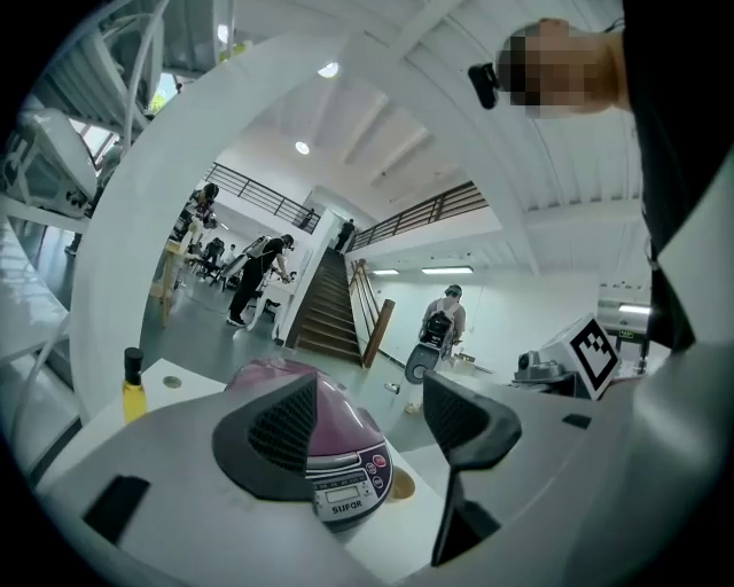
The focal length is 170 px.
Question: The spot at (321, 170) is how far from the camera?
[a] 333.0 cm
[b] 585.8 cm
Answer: b

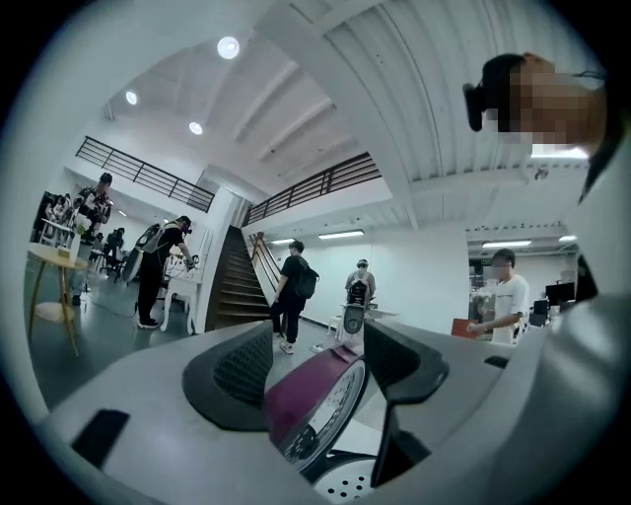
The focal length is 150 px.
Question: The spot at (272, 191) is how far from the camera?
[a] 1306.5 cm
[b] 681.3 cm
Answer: b

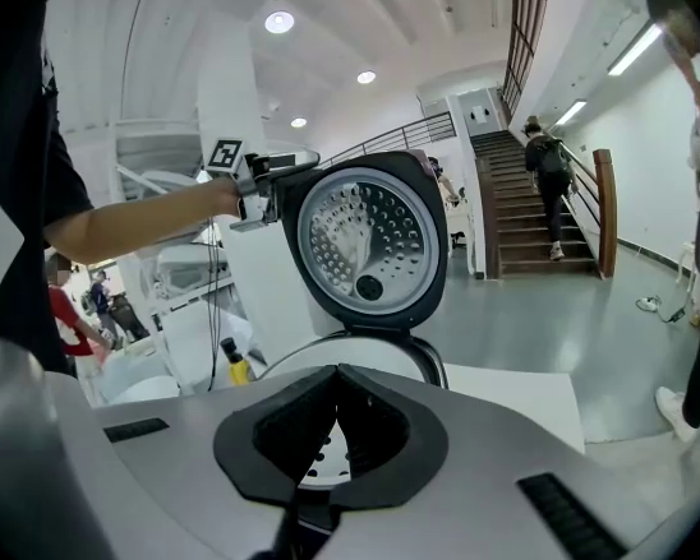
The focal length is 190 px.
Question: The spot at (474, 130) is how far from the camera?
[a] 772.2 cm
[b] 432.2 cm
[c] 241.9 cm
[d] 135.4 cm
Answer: b

